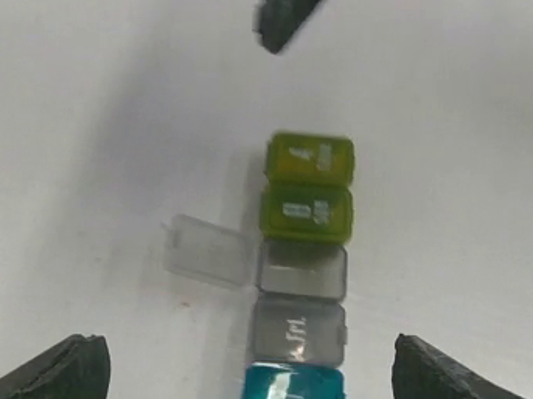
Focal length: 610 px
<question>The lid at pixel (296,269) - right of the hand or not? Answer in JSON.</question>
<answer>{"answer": true}</answer>
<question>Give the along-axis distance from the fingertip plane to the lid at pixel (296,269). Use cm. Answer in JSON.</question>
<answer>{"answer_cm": 9.3}</answer>
